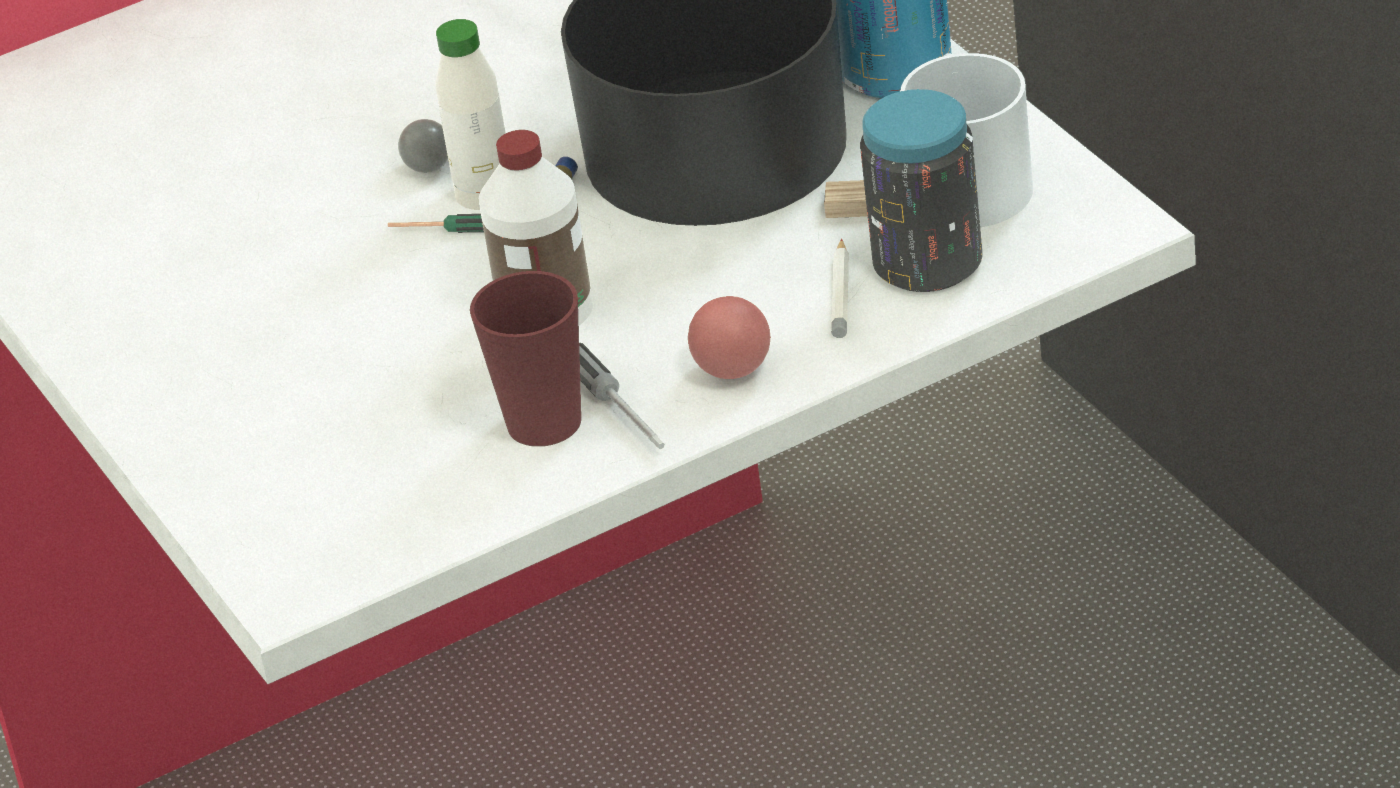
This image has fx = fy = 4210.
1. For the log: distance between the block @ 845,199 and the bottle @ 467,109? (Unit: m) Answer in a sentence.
The estimated distance from the bottle @ 467,109 to the block @ 845,199 is 0.28 m.
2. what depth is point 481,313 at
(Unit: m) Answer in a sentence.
Point 481,313 is at a depth of 2.83 m.
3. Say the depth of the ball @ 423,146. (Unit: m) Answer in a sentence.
The z-distance from the camera to the ball @ 423,146 is 3.10 m.
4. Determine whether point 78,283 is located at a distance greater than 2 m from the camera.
Yep
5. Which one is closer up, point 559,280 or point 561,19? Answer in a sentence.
Of point 559,280 and point 561,19, the camera is closer to point 559,280.
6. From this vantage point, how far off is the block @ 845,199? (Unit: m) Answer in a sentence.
In camera coordinates, the block @ 845,199 has a depth of 3.01 m.
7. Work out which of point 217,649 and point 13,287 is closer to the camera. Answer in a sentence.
Comparing point 217,649 and point 13,287, the smaller distance from the camera belongs to point 13,287.
